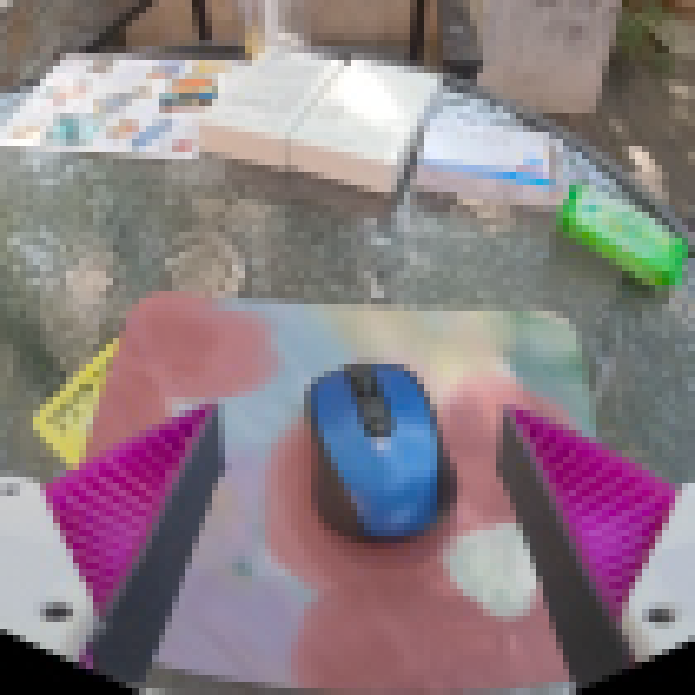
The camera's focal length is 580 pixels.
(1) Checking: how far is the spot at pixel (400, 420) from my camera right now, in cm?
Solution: about 25.2 cm
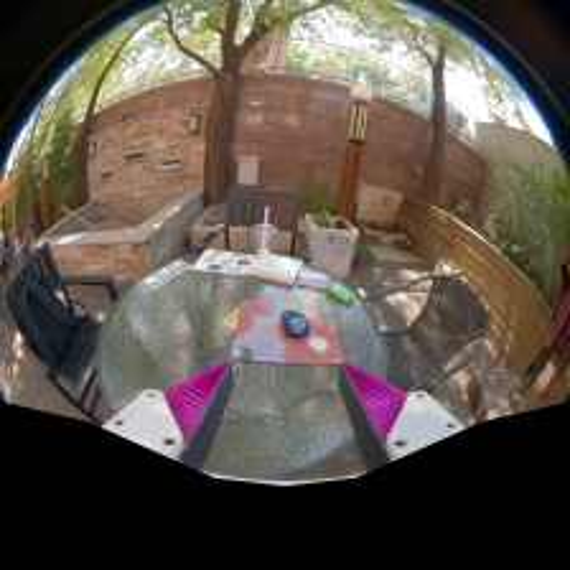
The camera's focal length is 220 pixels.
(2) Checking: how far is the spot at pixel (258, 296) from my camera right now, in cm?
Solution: about 64.7 cm
